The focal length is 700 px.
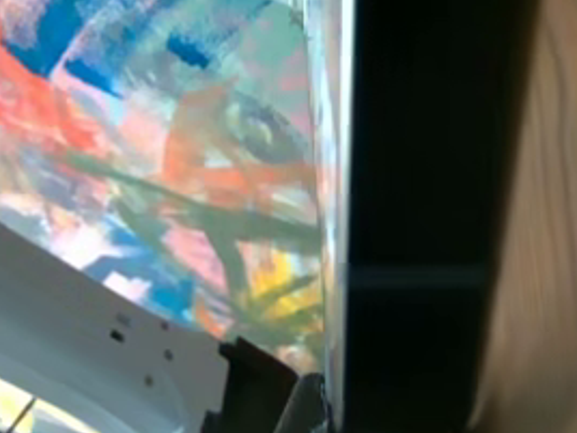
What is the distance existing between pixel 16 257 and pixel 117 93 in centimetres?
68.5

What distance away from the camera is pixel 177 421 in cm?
35.0

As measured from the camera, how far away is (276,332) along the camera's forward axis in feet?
4.537

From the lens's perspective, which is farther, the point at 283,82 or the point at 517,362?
the point at 283,82

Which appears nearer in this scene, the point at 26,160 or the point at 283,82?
the point at 283,82

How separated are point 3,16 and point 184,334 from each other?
696 millimetres

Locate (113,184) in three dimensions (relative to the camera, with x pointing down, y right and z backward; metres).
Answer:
(-0.053, -0.275, -1.126)

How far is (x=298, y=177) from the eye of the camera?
1.050 metres

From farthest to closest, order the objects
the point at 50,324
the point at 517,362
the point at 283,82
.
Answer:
the point at 283,82 > the point at 517,362 > the point at 50,324

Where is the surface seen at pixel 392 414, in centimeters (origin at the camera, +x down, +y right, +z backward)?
(1.9, 1.0, -6.7)

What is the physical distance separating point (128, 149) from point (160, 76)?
16.1cm

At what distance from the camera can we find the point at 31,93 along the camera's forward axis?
100.1cm

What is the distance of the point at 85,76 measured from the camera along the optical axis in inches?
37.95

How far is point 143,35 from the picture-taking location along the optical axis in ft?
2.936

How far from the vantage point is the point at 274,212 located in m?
1.119

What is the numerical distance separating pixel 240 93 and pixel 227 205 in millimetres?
233

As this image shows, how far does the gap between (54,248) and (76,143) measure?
0.956ft

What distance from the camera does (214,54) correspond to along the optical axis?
90.2 centimetres

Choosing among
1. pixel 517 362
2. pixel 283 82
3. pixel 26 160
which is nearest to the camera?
pixel 517 362

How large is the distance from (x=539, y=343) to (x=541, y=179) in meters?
0.104

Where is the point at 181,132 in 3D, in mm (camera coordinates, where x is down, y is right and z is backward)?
(-122, -152, -1016)

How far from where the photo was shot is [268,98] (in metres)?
0.942
